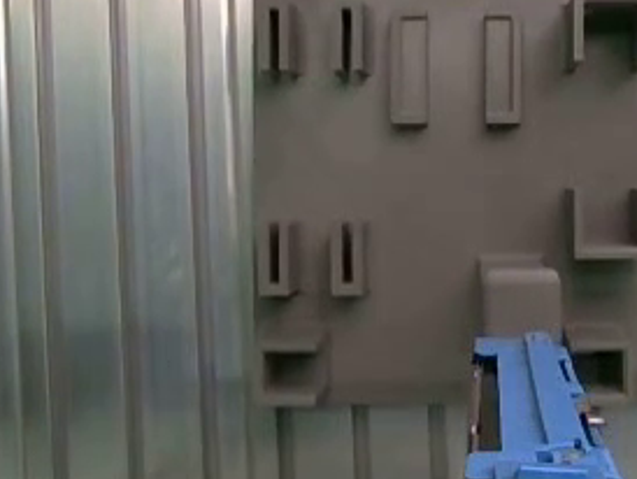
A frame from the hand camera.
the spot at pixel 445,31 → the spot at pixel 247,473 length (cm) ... 25
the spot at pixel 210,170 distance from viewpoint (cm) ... 50
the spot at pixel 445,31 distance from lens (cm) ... 46
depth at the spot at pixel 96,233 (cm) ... 51
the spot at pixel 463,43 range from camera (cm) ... 45
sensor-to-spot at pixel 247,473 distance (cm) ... 50
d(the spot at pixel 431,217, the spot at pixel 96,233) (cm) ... 18
